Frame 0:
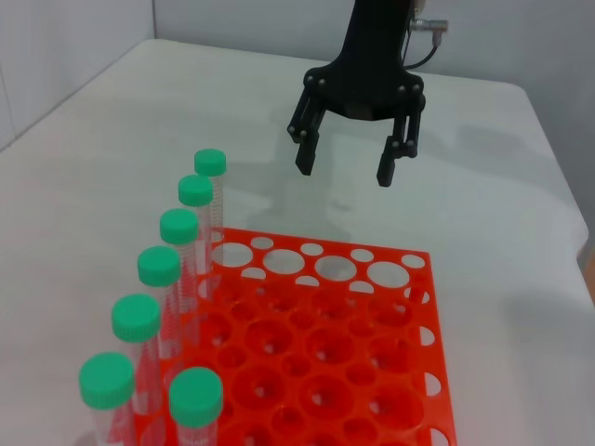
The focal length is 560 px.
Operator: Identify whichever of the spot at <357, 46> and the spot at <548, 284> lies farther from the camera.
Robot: the spot at <548, 284>
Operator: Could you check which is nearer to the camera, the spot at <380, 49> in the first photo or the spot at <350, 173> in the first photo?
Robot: the spot at <380, 49> in the first photo
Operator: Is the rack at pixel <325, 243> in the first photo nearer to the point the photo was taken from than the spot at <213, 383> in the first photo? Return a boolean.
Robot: false
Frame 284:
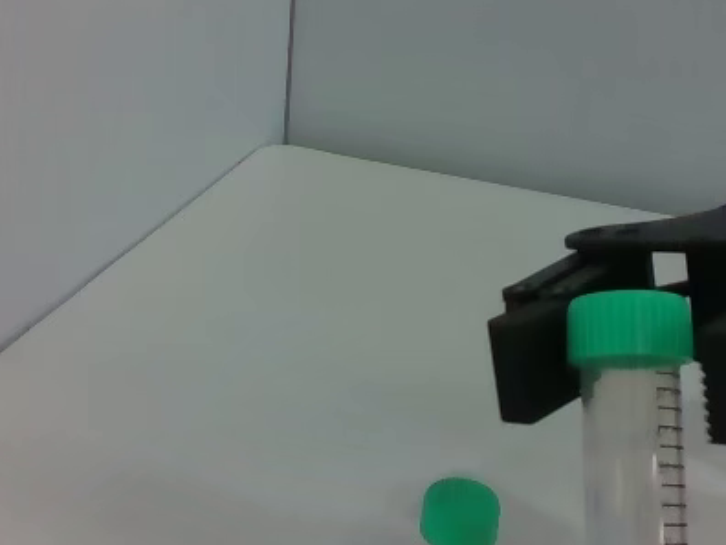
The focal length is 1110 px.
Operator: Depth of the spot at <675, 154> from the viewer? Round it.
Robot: approximately 31in
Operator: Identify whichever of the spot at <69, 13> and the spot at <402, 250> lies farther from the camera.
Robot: the spot at <402, 250>
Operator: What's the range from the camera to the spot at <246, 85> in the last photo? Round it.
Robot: approximately 31in
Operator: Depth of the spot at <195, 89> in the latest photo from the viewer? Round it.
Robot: approximately 28in
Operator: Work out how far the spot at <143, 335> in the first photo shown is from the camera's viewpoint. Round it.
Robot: approximately 10in
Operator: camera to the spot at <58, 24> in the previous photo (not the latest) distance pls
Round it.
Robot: approximately 25in
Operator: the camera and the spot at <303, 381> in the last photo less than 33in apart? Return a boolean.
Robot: true
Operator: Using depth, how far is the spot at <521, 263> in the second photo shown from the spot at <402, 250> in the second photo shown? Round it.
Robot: approximately 3in
